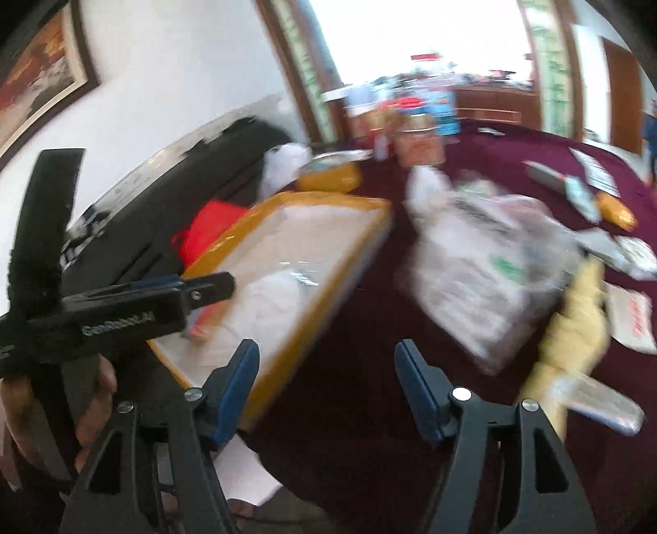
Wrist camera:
How far is the spot at (x=338, y=222) from me, looking through this camera?
a: 48 cm
b: 34 cm
c: 24 cm
-> b: 34 cm
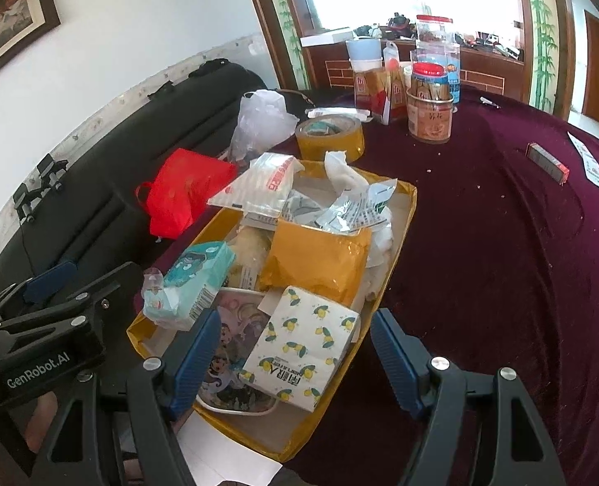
How far is the spot at (x=303, y=94) from me, looking through this camera?
a: 129 cm
b: 270 cm
-> a: 129 cm
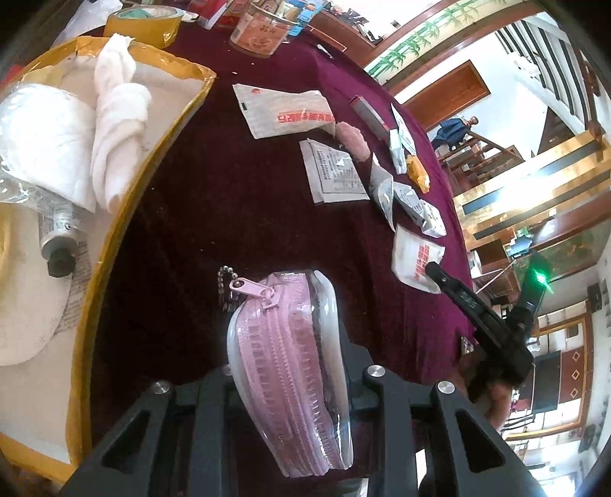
How far is the spot at (x=285, y=361) from me, looking through this camera?
a: 7 cm
b: 4 cm
-> a: 7 cm
